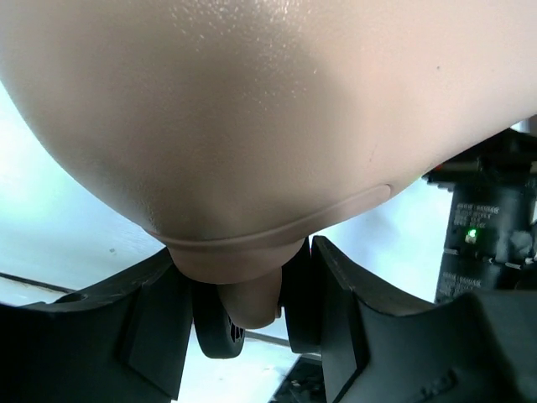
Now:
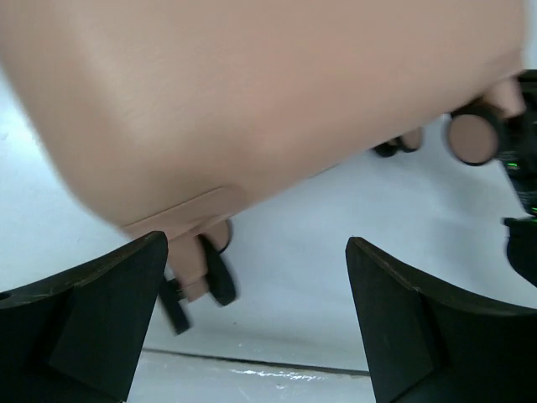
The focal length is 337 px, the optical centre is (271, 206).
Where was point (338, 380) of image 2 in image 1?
hidden
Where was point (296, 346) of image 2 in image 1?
hidden
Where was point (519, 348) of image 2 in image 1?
on the gripper
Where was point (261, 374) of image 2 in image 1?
hidden
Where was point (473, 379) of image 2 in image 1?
on the gripper
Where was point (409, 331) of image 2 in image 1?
on the gripper
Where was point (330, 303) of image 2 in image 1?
hidden
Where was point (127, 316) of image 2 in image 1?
on the gripper
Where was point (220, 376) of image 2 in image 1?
hidden
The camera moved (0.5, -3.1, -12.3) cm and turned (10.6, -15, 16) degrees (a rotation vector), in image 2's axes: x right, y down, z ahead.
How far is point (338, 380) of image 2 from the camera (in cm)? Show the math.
Match in image 1: hidden, so can't triangulate
Estimated depth ≈ 47.4 cm
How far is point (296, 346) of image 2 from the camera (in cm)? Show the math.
Match in image 1: hidden, so can't triangulate
Estimated depth ≈ 45.0 cm
